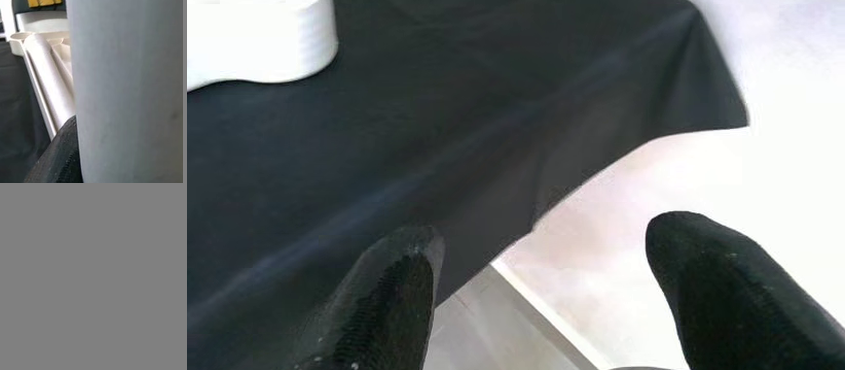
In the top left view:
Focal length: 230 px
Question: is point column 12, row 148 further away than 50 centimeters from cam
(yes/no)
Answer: no

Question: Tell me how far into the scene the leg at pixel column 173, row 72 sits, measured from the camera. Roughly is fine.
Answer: ~5 centimeters

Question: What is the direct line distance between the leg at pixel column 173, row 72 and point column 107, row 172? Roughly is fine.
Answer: ~3 centimeters

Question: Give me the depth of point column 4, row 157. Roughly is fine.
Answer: ~23 centimeters

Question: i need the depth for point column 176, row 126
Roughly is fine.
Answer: ~5 centimeters

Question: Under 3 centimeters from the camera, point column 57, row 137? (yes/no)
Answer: no

